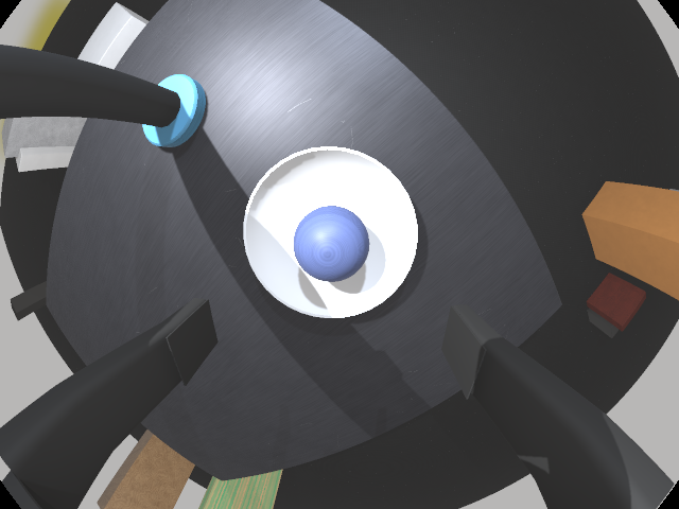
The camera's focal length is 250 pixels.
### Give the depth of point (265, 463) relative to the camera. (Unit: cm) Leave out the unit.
40.3

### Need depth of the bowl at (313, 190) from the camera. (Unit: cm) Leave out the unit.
24.3

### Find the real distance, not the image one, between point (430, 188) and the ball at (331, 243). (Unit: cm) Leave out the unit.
12.4

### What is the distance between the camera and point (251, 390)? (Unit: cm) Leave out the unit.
33.1

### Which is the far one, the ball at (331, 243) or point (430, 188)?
point (430, 188)

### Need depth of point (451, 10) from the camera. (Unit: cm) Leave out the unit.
79.7

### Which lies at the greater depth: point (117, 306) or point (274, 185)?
point (117, 306)

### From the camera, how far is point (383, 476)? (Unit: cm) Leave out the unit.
179.5

